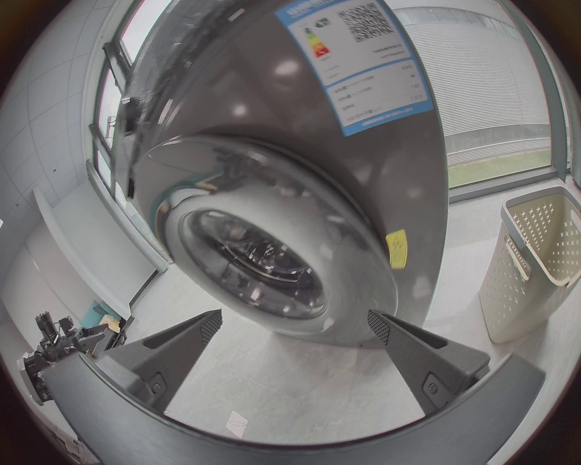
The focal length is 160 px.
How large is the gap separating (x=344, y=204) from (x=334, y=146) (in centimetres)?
5.0

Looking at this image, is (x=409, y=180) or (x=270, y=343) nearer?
(x=409, y=180)

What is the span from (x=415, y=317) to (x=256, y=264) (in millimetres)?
384

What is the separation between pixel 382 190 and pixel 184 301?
1812 millimetres

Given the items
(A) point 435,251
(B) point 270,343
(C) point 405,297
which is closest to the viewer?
(A) point 435,251

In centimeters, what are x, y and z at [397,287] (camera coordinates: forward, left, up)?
(17.7, -14.1, -7.4)

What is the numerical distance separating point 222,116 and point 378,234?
0.181 metres

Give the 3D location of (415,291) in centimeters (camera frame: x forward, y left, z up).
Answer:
(17.0, -16.8, -8.0)

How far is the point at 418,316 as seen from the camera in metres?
0.207

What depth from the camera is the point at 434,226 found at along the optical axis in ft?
0.369

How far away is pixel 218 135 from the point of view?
0.419 feet

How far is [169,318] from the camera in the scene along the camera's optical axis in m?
1.190

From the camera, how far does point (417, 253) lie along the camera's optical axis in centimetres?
13.5

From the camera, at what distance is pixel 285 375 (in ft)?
1.528

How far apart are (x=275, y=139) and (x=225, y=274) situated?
0.364 meters

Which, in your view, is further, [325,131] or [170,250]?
[170,250]

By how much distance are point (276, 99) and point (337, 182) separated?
0.263 feet

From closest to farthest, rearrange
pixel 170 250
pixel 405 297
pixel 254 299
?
1. pixel 405 297
2. pixel 170 250
3. pixel 254 299

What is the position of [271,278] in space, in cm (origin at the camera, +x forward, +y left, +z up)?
(41.7, 5.3, -12.6)

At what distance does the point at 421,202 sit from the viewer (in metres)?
0.106

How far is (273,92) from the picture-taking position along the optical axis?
91 mm

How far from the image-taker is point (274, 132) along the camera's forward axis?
11.3 cm

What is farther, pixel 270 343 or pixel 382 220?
pixel 270 343
